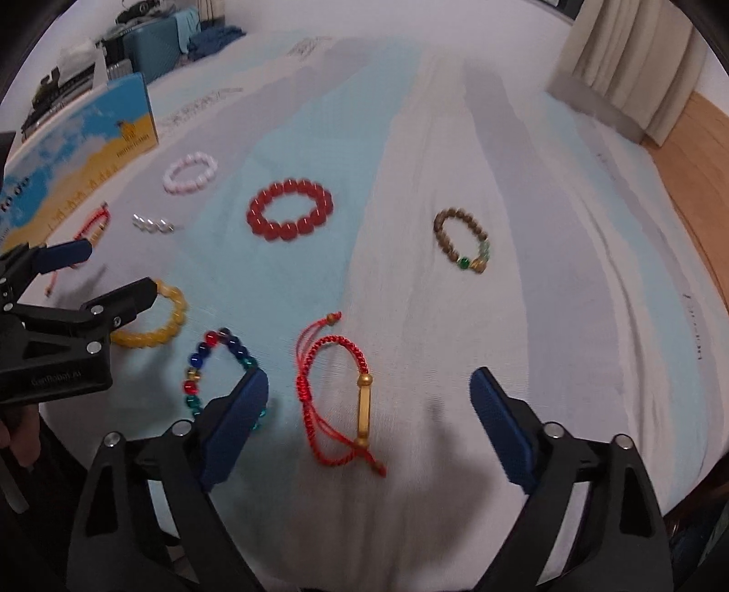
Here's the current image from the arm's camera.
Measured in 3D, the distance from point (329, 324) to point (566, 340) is 19.6 cm.
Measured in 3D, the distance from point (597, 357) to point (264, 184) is 35.6 cm.
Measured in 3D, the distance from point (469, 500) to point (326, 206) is 24.0 cm.
